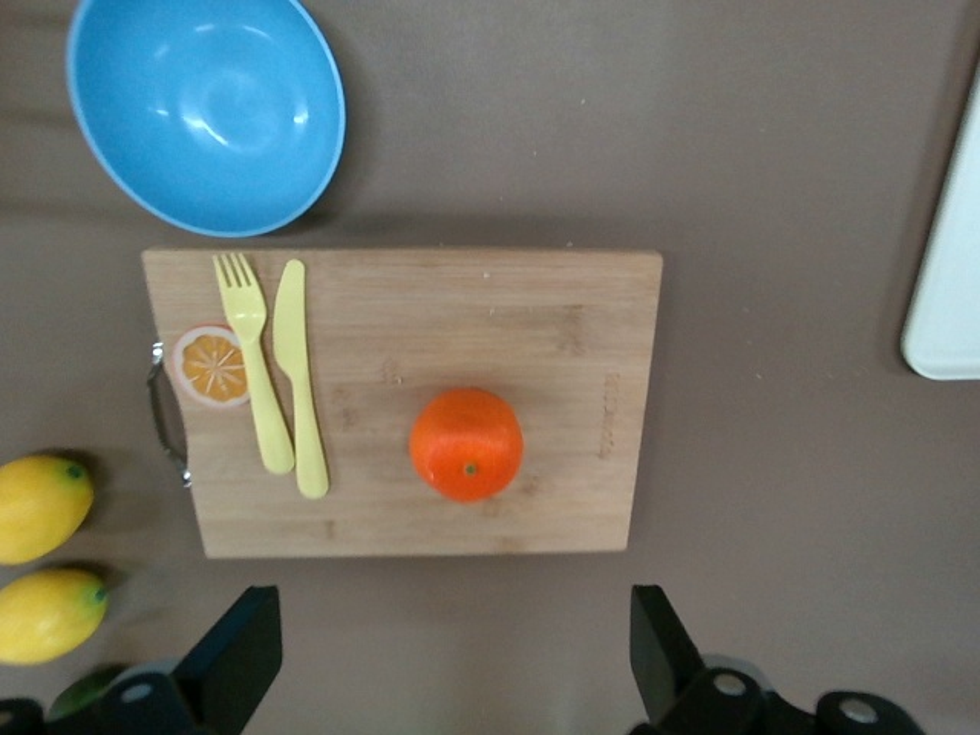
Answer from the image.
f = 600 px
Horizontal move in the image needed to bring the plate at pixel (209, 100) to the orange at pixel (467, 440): right.
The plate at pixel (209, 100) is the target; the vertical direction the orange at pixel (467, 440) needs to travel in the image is up.
